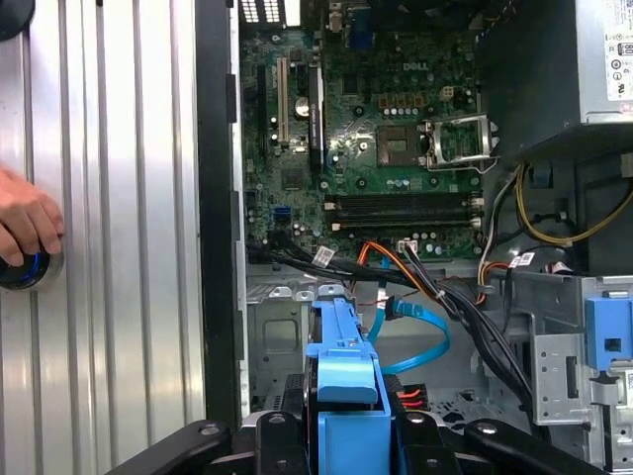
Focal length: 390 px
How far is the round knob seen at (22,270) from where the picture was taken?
~38.1 centimetres

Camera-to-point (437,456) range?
~8.9 centimetres

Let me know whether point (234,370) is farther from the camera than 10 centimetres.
Yes

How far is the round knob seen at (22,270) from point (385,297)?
~35.2 centimetres

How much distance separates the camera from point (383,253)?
~36.9 centimetres

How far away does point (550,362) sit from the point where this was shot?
~26.0 centimetres

